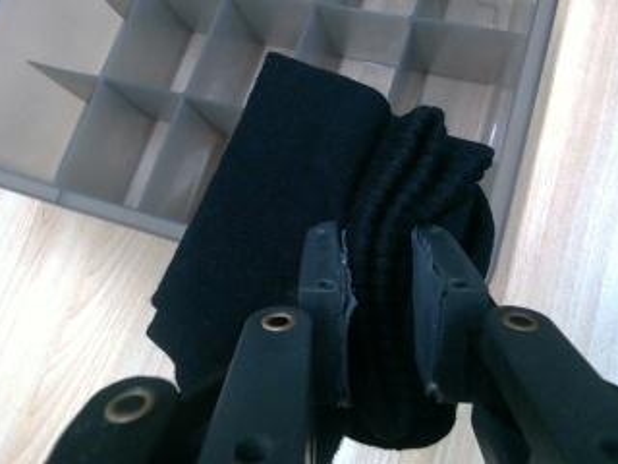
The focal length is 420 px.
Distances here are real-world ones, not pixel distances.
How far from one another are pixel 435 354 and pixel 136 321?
0.246 metres

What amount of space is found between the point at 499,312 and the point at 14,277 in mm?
339

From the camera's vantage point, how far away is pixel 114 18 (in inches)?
13.13

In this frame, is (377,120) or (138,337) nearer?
(377,120)

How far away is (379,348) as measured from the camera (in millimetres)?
90

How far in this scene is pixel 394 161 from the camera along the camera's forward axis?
0.098 meters

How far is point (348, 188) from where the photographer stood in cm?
10.3

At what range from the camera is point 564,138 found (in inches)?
9.88

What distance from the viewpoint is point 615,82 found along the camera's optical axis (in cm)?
25.3

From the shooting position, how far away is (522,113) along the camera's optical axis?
177 millimetres

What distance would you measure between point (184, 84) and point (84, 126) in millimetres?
82

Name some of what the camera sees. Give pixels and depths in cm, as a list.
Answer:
- folded black sock (329,182): 10.5 cm

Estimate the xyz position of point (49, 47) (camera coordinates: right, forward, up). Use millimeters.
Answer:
(-175, 292, 125)

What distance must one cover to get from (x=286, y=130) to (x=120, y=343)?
0.737ft

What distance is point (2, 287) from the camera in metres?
0.308

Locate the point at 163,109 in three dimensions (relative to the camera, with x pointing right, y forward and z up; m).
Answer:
(-0.096, 0.283, 0.081)

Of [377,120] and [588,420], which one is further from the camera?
[377,120]

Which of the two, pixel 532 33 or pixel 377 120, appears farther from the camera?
pixel 532 33
